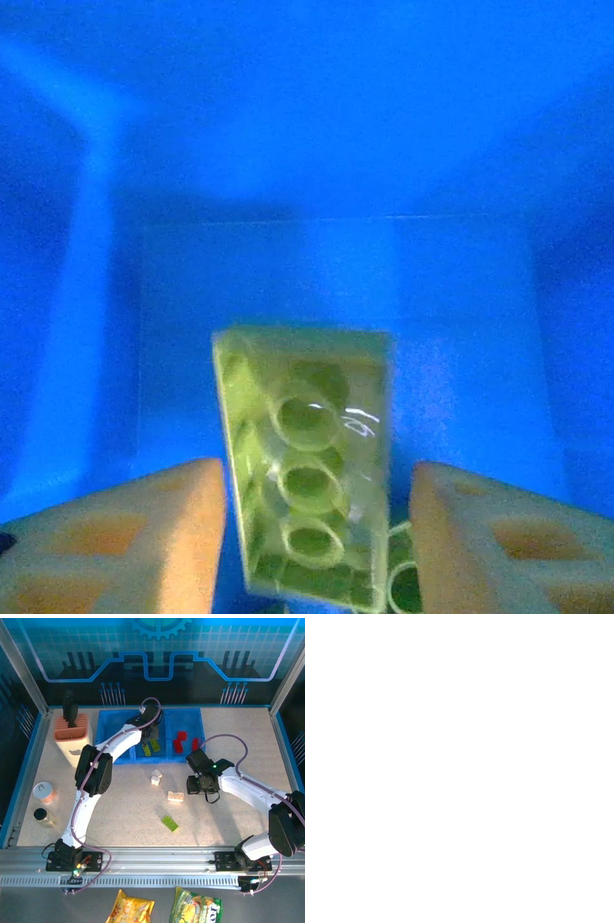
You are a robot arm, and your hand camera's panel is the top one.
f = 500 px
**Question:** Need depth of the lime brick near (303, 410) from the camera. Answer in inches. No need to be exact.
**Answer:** The lime brick near (303, 410) sits about 4 in away.

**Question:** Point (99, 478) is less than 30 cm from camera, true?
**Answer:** yes

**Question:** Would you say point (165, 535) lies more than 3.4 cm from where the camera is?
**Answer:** yes

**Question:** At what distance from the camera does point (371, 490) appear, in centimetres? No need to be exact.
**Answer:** 10 cm, roughly.

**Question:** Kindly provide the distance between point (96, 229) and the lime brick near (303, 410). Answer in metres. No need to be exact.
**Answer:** About 0.08 m, straight-line.

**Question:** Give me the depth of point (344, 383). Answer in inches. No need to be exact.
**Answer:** That's 4 in.

